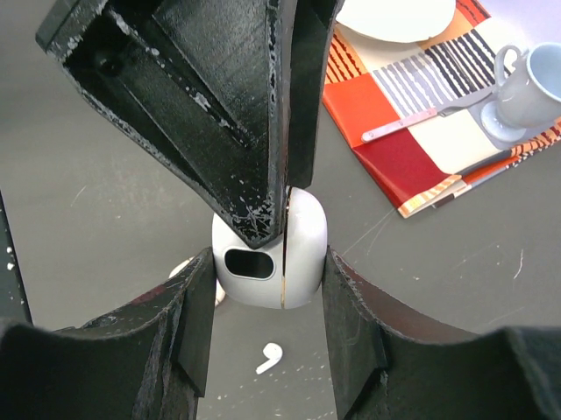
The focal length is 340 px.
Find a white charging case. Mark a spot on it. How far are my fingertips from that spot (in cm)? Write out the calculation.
Where the fingertips would meet: at (271, 259), depth ≈ 14.9 cm
White charging case: at (272, 276), depth ≈ 12.9 cm
Ahead = object depth − fingertip depth = 12.9 − 14.9 = -2.0 cm
Right of the fingertips ≈ 0.1 cm
Down from the fingertips ≈ 0.4 cm
Straight-line distance = √(ahead² + right² + down²) = √((-2.0)² + 0.1² + 0.4²) = 2.0 cm
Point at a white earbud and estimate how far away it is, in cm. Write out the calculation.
Position in the image: (272, 350)
Edges: (266, 370), (275, 344)
Size in the image = √((275 − 266)² + (370 − 344)²) = 28 px
Real size ≈ 2.6 cm
Depth = focal length × real size / size in the image = 340 × 2.6 / 28 = 31.6 cm
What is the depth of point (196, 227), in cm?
37.0
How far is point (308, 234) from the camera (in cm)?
12.4
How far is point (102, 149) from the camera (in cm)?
38.6
